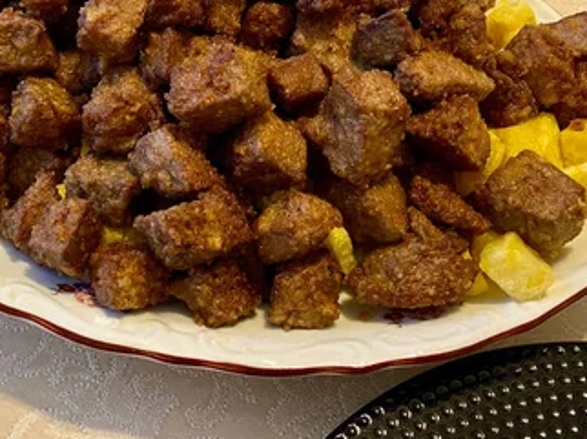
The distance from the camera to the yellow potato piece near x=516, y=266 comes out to 19 inches.
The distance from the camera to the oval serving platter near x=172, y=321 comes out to 19 inches.
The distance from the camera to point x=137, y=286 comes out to 19 inches.
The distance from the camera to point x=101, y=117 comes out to 20 inches.
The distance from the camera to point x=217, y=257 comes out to 19 inches.
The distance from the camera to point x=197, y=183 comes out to 20 inches.
